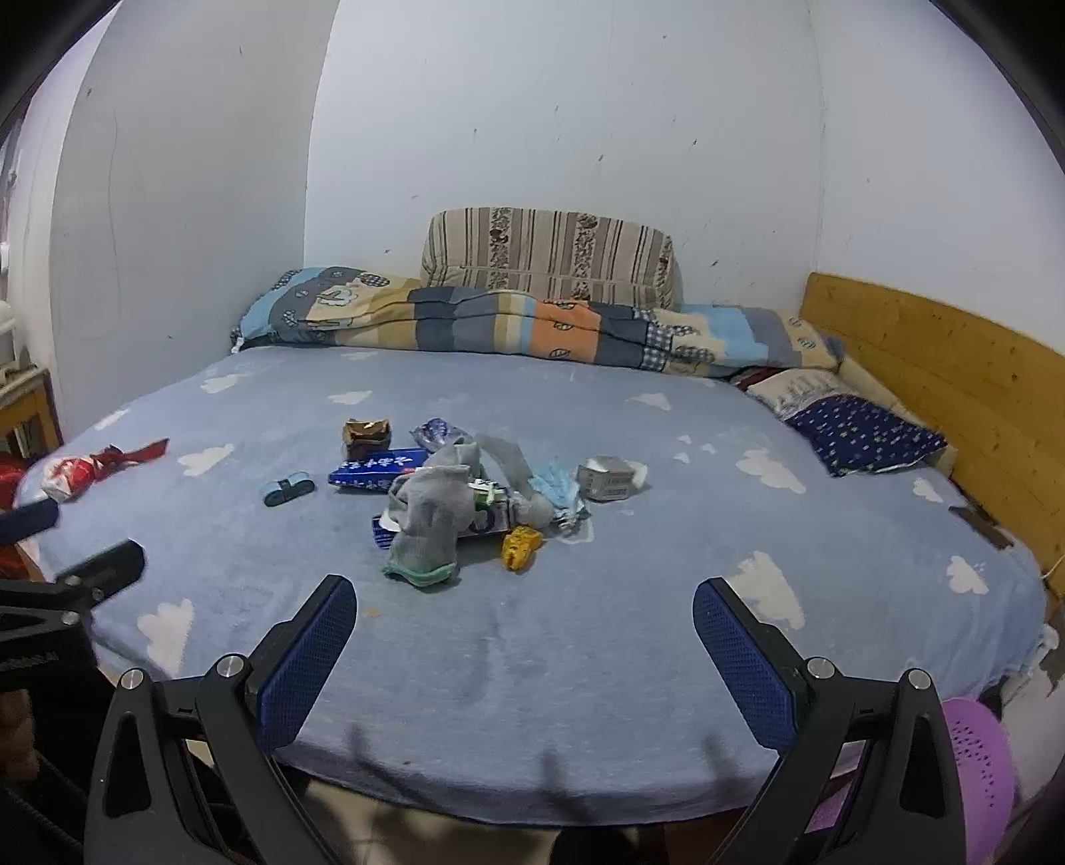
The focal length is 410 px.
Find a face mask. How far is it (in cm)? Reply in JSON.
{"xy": [558, 490], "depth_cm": 43.3}
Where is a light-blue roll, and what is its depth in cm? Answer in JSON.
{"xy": [287, 490], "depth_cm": 39.5}
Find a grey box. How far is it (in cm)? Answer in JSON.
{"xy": [605, 477], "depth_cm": 43.8}
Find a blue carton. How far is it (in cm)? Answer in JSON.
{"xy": [378, 468], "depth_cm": 42.6}
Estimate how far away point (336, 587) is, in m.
0.10
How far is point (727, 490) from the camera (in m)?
0.50
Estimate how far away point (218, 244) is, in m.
0.80
